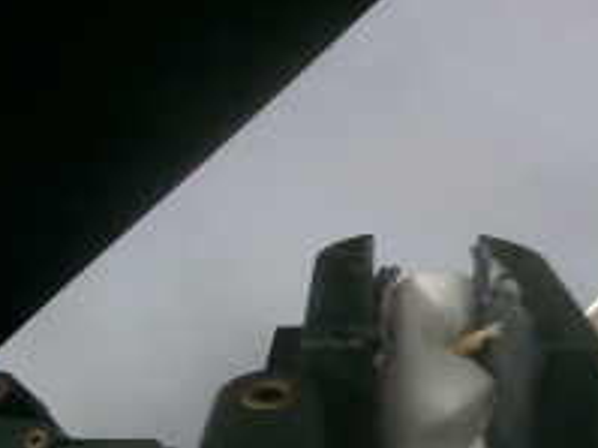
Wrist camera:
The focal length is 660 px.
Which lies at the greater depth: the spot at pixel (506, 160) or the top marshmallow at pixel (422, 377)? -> The spot at pixel (506, 160)
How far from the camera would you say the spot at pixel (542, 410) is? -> 73 mm
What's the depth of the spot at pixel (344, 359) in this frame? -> 76 mm
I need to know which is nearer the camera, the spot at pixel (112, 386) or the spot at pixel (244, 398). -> The spot at pixel (244, 398)
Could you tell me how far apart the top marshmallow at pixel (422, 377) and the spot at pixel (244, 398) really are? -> 27 mm
